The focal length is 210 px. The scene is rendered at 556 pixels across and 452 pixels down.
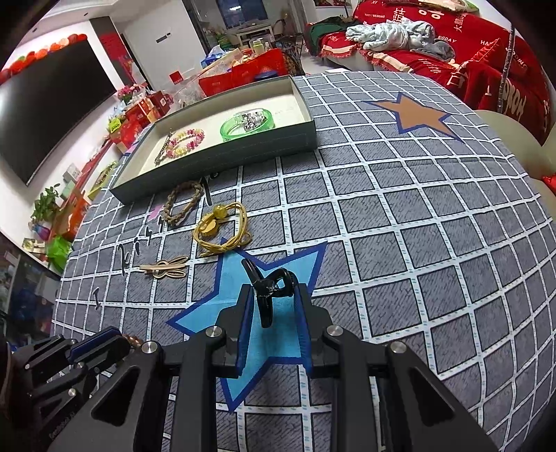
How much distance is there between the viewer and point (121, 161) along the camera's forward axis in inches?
14.88

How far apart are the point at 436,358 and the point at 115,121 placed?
2978 mm

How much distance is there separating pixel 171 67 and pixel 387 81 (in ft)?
15.614

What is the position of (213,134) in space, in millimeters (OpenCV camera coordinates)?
(-90, -157, 290)

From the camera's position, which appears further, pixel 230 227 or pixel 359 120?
pixel 359 120

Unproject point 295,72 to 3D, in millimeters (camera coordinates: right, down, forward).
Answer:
(101, -727, 732)

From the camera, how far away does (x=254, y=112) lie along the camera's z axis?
0.262 metres

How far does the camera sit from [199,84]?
2.102ft

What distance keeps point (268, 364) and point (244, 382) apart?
0.021m

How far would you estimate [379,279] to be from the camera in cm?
13.1

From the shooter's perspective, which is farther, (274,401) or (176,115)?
(176,115)

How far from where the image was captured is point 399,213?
0.152 metres

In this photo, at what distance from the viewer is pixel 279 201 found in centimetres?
18.8

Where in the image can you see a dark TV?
(45, 107)

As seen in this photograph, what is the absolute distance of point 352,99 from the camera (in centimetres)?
26.9

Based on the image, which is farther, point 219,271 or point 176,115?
point 176,115

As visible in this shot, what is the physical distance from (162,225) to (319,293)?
0.582 feet

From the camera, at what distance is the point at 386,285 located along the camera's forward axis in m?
0.127
